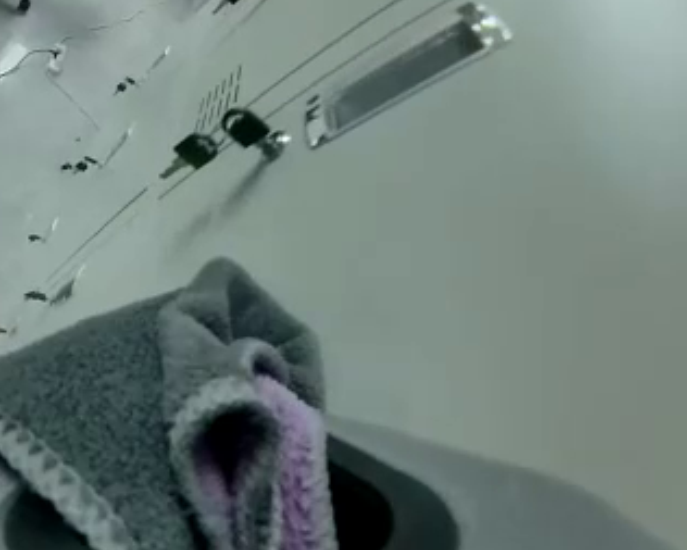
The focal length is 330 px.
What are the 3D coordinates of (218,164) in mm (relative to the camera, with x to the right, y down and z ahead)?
(-88, -81, 216)

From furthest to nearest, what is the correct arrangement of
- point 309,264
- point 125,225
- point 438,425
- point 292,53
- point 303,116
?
point 125,225 > point 292,53 > point 303,116 > point 309,264 > point 438,425

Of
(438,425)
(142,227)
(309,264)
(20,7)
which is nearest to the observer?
(438,425)

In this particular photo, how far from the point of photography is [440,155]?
126 millimetres

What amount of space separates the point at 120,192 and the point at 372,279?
1.228 feet

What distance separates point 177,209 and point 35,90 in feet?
4.76

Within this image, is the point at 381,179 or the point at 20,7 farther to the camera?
the point at 20,7

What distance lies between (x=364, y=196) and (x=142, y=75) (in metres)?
0.85

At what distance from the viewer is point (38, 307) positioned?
0.42 m

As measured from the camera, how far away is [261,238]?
163 millimetres

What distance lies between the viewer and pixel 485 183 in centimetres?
11.3

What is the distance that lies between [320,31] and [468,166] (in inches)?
6.86

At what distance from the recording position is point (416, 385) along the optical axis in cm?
10.5

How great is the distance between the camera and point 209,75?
1.022 feet

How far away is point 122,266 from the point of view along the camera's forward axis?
0.827 ft

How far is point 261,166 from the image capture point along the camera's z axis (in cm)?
18.5

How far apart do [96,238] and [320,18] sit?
0.36 meters

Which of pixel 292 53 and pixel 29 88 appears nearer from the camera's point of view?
pixel 292 53

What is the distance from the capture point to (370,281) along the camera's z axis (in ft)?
0.41

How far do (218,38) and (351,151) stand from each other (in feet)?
1.21

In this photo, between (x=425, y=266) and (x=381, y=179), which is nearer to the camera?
(x=425, y=266)

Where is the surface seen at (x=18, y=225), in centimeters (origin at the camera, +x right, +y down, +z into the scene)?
(-106.5, -14.9, 72.8)

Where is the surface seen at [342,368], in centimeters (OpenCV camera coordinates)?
(0.0, 3.3, 11.9)
